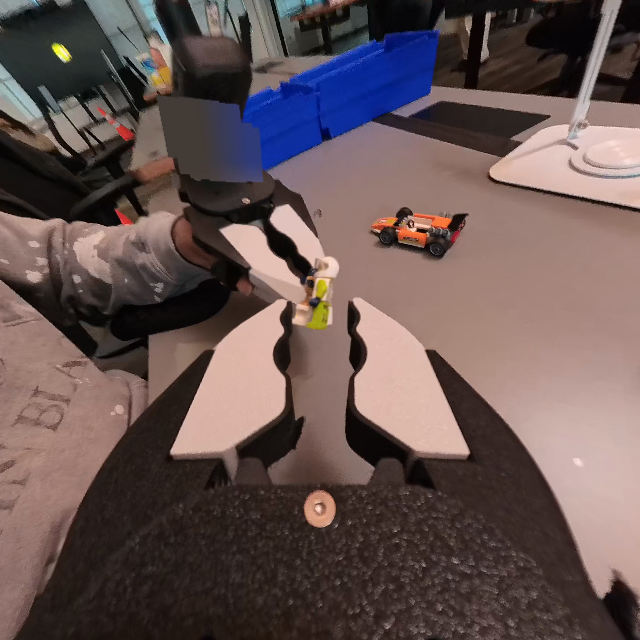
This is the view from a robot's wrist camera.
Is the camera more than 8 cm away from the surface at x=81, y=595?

No

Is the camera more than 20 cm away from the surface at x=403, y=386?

No

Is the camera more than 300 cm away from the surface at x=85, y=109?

Yes

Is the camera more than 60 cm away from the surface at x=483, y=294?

No

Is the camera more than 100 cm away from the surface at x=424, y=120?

No

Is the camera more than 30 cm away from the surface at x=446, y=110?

Yes

